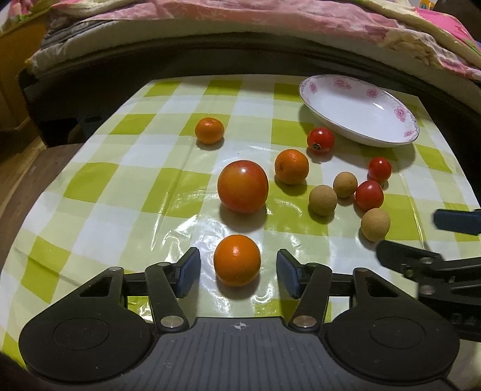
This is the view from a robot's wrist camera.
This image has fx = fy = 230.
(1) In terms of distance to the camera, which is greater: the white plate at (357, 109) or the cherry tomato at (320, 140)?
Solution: white plate
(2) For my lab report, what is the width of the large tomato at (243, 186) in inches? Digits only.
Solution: 1.6
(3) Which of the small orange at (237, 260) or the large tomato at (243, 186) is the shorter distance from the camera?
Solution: small orange
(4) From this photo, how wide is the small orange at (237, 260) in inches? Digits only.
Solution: 1.3
